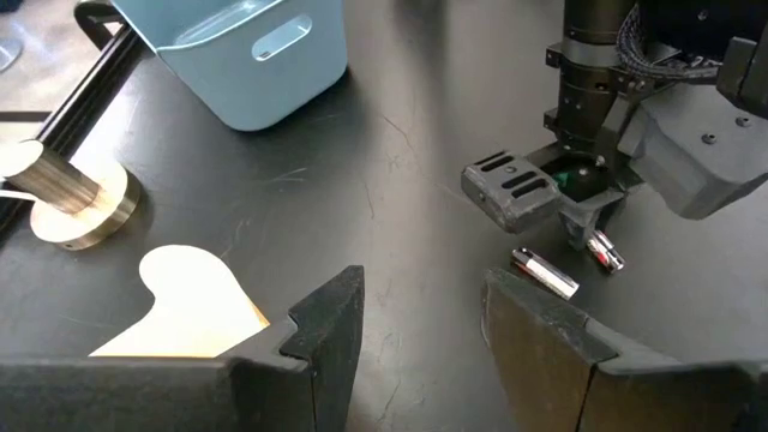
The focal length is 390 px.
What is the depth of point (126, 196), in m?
0.394
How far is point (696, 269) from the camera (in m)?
0.291
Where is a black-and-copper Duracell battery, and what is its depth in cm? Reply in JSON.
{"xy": [526, 259], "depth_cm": 30.7}
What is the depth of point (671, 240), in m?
0.305
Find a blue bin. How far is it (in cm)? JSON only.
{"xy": [255, 52], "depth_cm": 37.2}
